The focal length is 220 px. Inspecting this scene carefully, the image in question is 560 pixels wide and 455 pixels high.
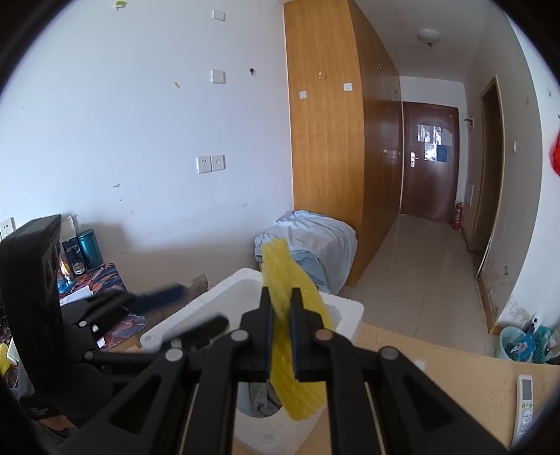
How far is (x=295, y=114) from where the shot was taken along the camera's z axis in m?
1.449

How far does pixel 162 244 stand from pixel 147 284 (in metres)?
0.218

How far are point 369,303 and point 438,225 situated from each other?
2465 mm

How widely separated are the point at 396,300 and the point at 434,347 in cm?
135.2

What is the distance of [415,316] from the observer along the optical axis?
1262 mm

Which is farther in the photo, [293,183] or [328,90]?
[293,183]

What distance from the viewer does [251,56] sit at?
1.034m

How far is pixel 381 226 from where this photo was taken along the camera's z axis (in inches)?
84.68

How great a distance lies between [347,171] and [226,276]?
107.9 centimetres

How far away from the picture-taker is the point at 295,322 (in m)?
0.086

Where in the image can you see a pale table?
(455, 377)

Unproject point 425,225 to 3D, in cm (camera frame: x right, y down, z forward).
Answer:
(232.1, -21.3, 288.7)

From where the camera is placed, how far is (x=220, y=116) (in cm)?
102.9

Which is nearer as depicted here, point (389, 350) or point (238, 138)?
point (389, 350)

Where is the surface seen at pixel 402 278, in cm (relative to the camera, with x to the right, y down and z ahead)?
(111.4, 36.1, 171.4)

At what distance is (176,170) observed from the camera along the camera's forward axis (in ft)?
3.036

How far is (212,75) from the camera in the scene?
89.5cm

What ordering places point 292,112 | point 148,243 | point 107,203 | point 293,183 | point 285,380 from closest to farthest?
point 285,380 → point 107,203 → point 148,243 → point 292,112 → point 293,183

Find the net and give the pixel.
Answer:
(280,272)
